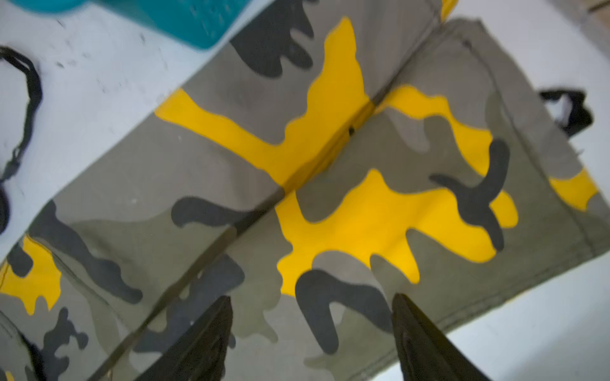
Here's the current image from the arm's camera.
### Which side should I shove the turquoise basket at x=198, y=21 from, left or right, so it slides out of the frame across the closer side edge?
right

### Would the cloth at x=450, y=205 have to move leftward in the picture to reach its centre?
yes

